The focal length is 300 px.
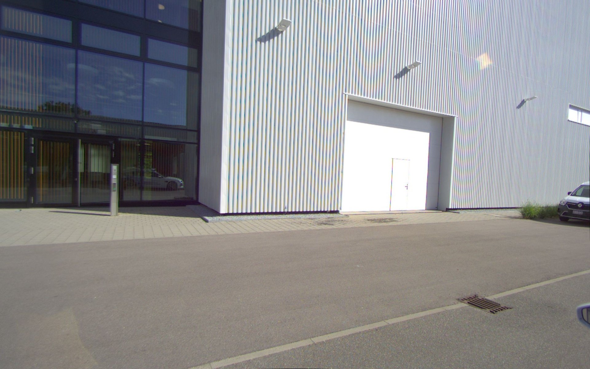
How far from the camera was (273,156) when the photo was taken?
398 inches

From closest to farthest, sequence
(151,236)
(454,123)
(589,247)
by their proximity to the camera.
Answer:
(151,236) → (589,247) → (454,123)

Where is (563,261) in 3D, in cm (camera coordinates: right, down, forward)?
(557, 151, 633)

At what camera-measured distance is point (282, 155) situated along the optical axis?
33.8 ft

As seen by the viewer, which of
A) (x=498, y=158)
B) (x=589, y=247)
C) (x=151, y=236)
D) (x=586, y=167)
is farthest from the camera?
(x=586, y=167)

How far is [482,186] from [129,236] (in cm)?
1643

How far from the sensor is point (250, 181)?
32.1 ft

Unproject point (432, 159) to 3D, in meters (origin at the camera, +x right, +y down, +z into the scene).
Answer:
(6.67, -1.31, 14.87)

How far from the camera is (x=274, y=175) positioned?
403 inches

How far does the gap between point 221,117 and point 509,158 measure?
53.0ft

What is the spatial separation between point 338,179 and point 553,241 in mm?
6528

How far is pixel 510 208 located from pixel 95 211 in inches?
730

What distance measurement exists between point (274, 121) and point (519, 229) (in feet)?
28.5

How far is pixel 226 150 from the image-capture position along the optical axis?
9.35m

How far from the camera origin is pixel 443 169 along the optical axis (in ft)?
48.4

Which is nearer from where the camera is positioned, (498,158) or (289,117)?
(289,117)

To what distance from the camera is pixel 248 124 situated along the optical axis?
31.6 feet

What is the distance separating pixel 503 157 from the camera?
54.9 feet

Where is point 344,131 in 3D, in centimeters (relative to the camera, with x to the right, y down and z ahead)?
(194, -216, 1230)

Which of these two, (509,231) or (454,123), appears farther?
(454,123)

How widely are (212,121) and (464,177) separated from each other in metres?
12.3

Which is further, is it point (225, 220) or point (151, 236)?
point (225, 220)

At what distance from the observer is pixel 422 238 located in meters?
7.78
